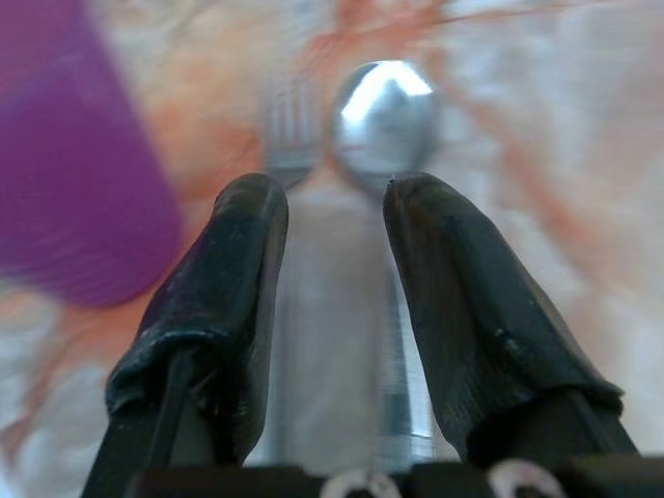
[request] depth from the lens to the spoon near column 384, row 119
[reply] It's 152 millimeters away.
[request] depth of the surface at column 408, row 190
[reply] It's 98 millimeters away.
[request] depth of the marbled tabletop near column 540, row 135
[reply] It's 161 millimeters away.
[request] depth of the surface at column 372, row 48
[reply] It's 207 millimeters away.
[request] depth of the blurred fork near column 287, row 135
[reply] It's 178 millimeters away.
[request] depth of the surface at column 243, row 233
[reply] It's 69 millimeters away.
